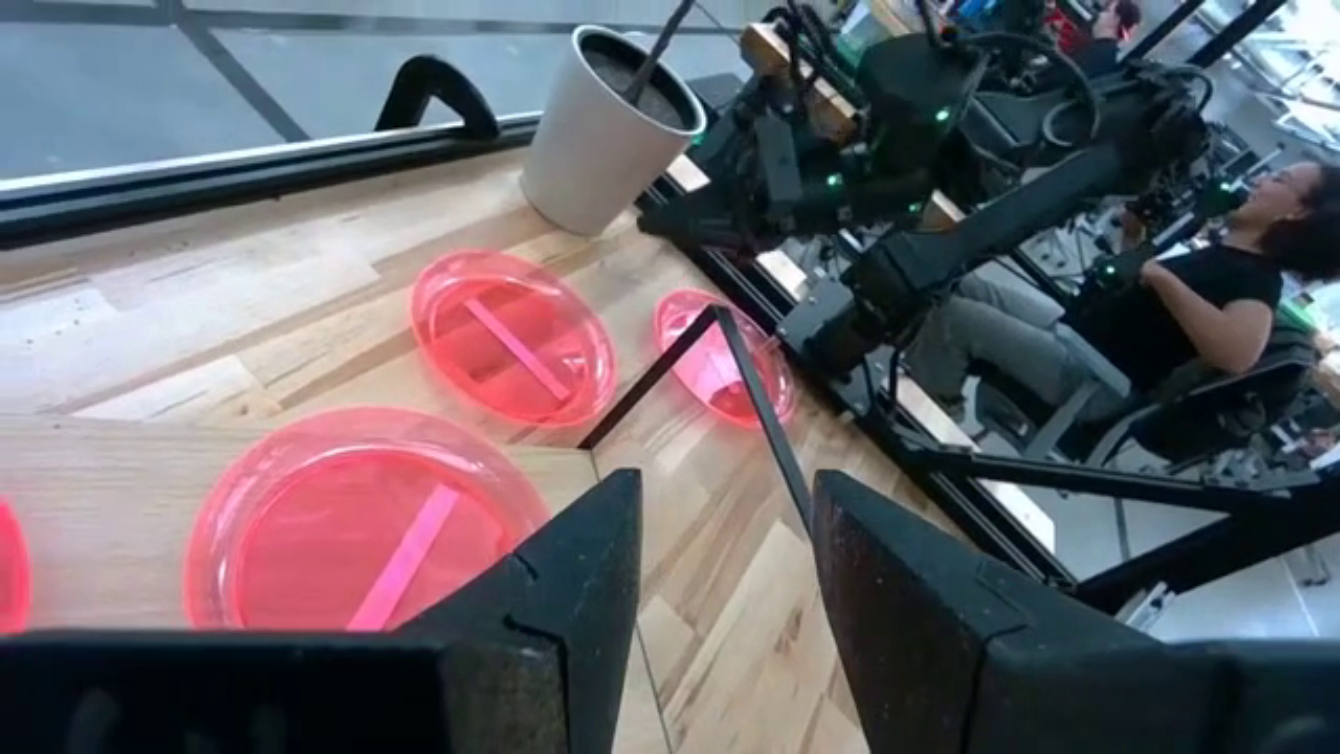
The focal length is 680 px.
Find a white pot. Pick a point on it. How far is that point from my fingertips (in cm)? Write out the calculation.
Where the fingertips would meet: pixel (737, 500), depth ≈ 11.0 cm
White pot: pixel (601, 149), depth ≈ 55.2 cm
Ahead = object depth - fingertip depth = 55.2 - 11.0 = 44.2 cm
Right of the fingertips ≈ -6.9 cm
Down from the fingertips ≈ -20.9 cm
Total distance = √(ahead² + right² + down²) = √(44.2² + (-6.9)² + (-20.9)²) = 49.4 cm
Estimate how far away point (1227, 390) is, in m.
1.792
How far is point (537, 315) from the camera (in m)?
0.534
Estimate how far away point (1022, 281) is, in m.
1.974
